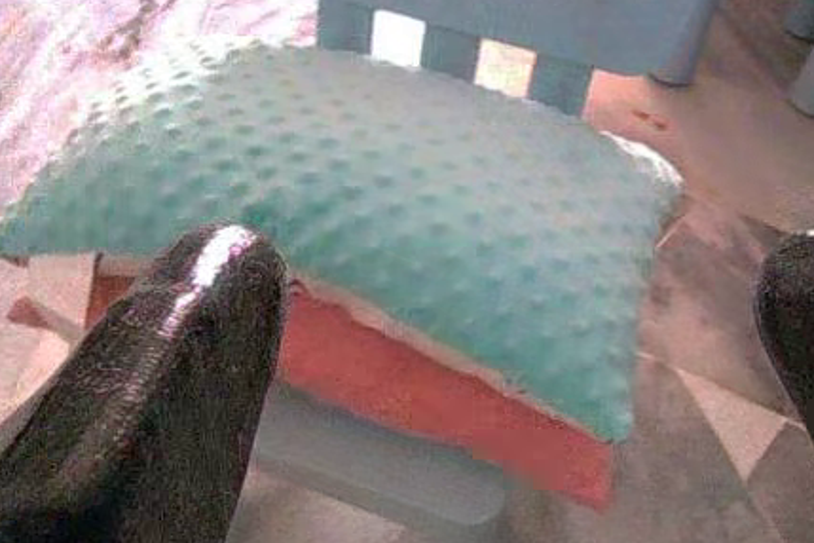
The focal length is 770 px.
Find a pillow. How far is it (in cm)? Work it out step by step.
Pixel: (359, 188)
Edges: (86, 127), (644, 294)
Span in pixels = sqrt((644 - 86)**2 + (294 - 127)**2) = 582 px
Actual span ~ 36.9 cm
Distance = focal length * actual span / span in pixels = 770 * 36.9 / 582 = 48.8 cm
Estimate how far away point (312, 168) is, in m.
0.463
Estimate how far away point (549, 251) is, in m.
0.452
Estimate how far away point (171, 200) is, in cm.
46.6
